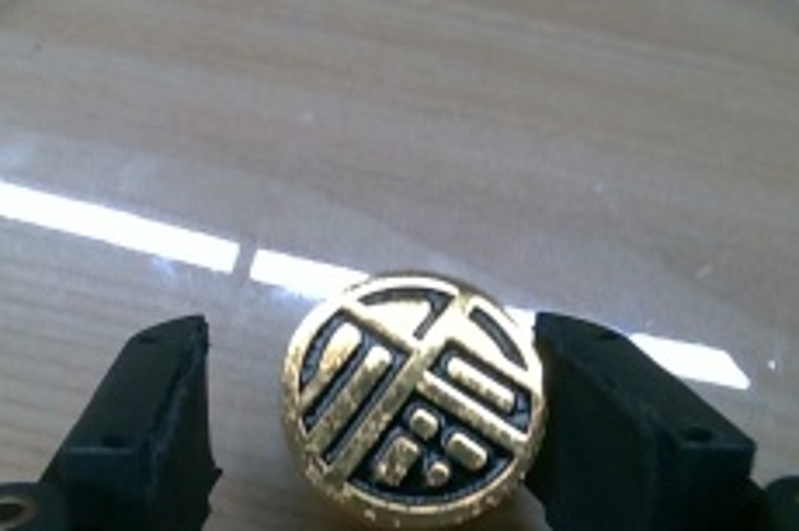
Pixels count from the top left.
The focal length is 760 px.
For the glossy gold-and-black metal knob at (415, 400), is its width over 0.07 m?
=> no
